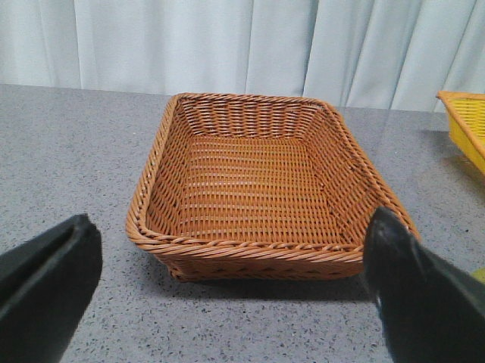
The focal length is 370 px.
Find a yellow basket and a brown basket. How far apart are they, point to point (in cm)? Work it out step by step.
Yellow basket: at (465, 107), depth ≈ 60.1 cm
Brown basket: at (258, 187), depth ≈ 45.1 cm
Difference in the image plane ≈ 35.8 cm
Depth difference = 60.1 - 45.1 = 15.0 cm
Total distance = sqrt(difference in the image plane^2 + depth difference^2) = sqrt(35.8^2 + 15.0^2) = 38.8 cm
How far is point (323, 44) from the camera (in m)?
0.688
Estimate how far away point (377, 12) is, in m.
0.667
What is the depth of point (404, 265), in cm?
8.3
